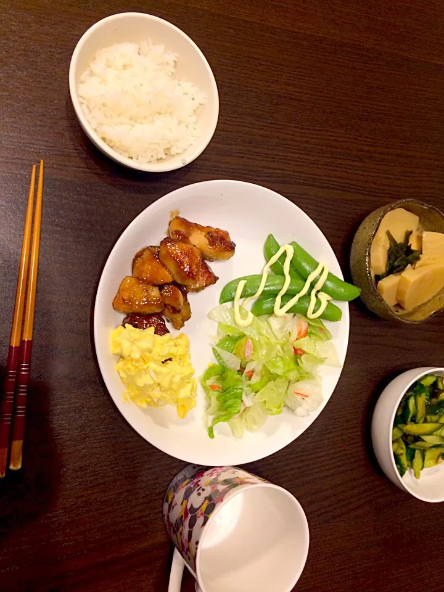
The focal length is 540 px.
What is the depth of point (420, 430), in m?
0.48
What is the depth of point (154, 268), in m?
0.43
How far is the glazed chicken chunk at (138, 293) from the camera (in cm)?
42.2
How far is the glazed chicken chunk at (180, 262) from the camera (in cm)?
42.8
